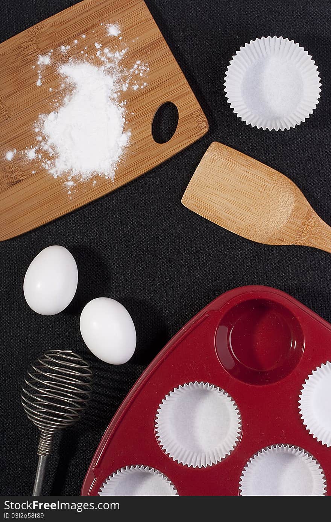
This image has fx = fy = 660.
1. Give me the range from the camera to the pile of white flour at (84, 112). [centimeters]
54.5 centimeters
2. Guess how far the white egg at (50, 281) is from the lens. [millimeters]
515 millimeters
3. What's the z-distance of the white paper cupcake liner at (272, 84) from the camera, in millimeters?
550 millimeters
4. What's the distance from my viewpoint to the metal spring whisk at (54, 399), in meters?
0.562 meters
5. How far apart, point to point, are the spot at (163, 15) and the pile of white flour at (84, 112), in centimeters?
10.9 centimeters
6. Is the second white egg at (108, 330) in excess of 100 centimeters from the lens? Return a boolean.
false
